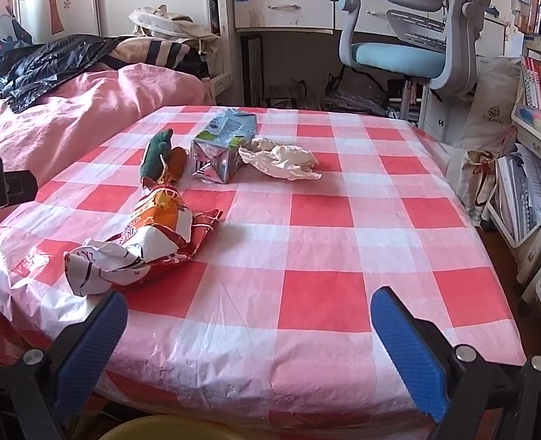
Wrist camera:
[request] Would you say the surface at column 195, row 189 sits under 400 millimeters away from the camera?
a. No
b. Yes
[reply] b
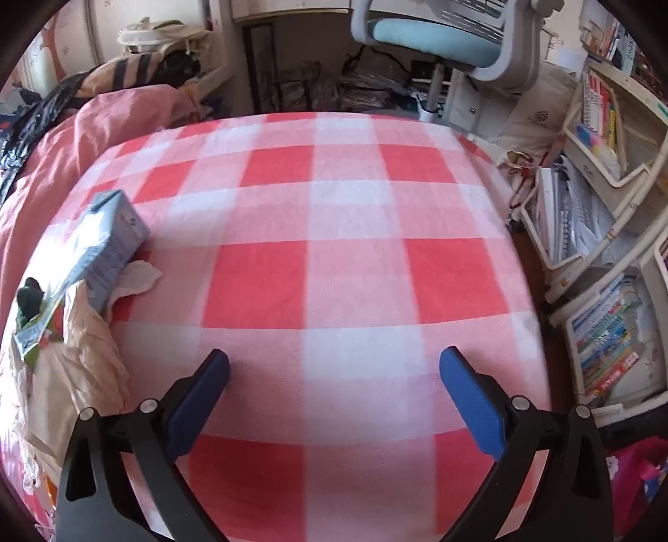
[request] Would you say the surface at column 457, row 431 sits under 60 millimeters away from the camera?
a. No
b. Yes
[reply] a
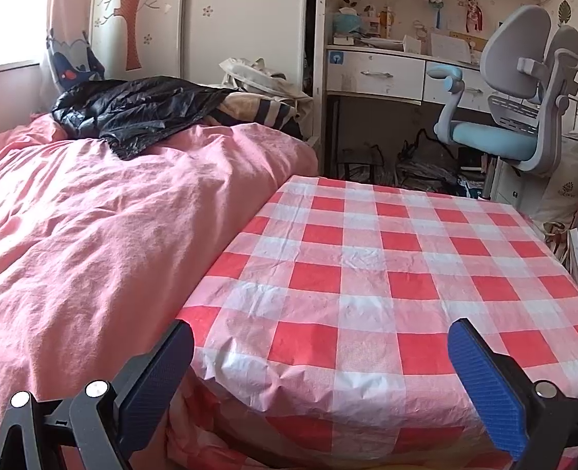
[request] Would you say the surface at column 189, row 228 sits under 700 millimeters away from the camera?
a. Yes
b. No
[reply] a
